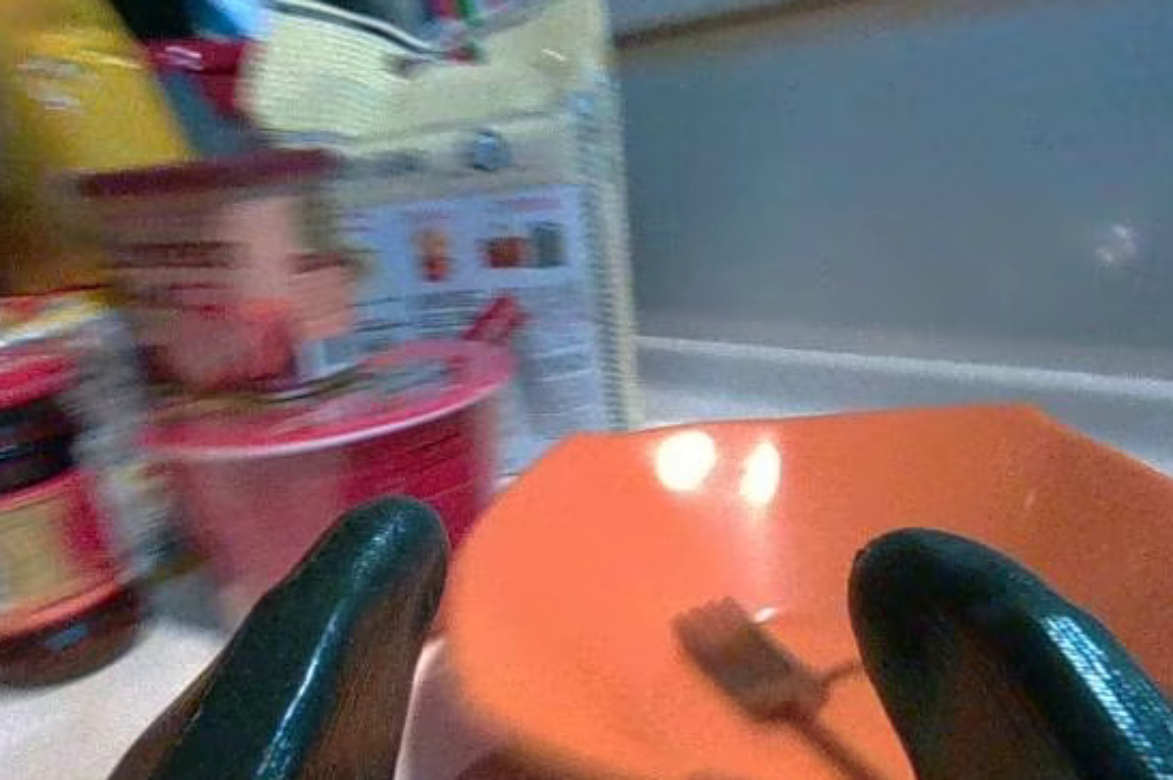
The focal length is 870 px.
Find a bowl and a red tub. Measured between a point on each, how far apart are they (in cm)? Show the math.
Bowl: pixel (627, 530), depth ≈ 27.4 cm
Red tub: pixel (264, 472), depth ≈ 25.4 cm
Gap across the image ≈ 10.9 cm
Depth gap = 27.4 - 25.4 = 2.0 cm
Distance = sqrt(gap across the image^2 + depth gap^2) = sqrt(10.9^2 + 2.0^2) = 11.1 cm
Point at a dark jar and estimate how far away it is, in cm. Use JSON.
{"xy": [35, 598], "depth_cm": 28.2}
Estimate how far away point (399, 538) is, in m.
0.091
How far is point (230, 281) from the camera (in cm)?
28.0
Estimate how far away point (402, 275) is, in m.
0.383
